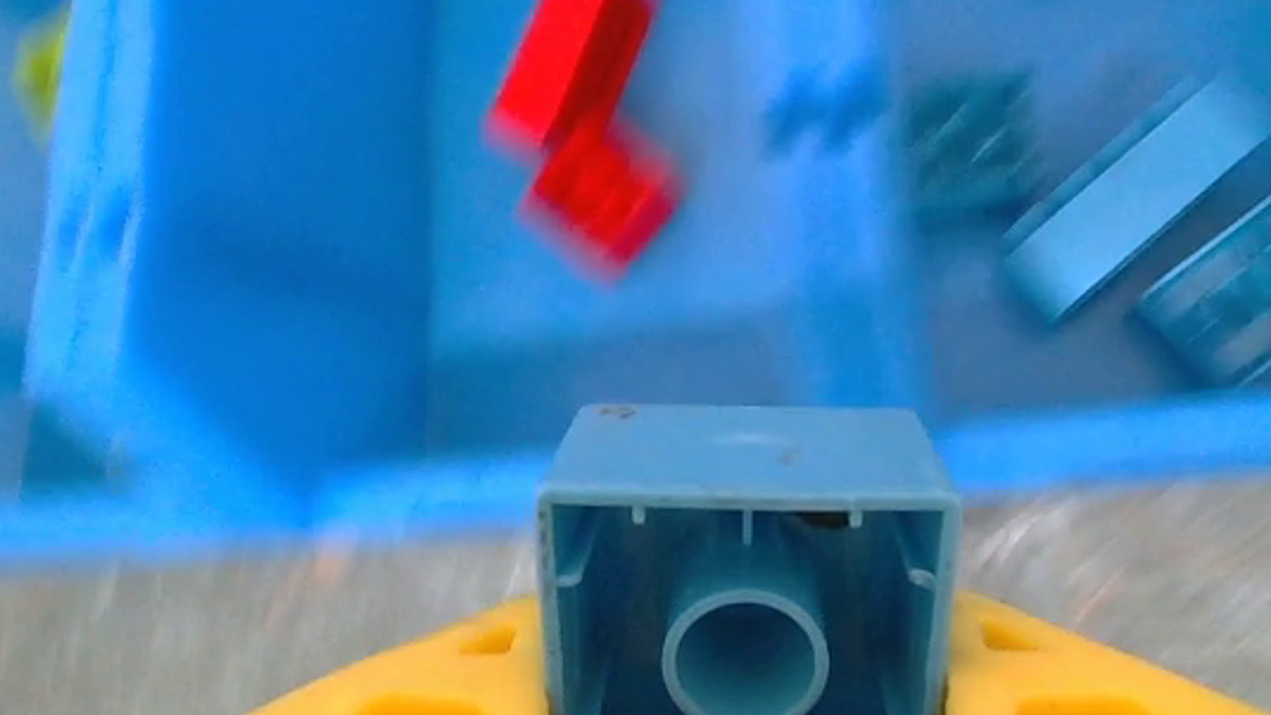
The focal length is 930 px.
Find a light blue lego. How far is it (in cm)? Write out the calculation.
Pixel: (747, 571)
Endpoints: (545, 637), (946, 637)
Size in pixels = 946 - 545 = 401 px
True size ≈ 3.0 cm
Distance = focal length × true size / size in pixels = 930 × 3.0 / 401 = 7.0 cm
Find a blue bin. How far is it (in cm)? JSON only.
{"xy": [302, 300], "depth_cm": 23.6}
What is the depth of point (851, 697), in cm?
8.0
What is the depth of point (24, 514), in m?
0.246
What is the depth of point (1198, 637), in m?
0.232
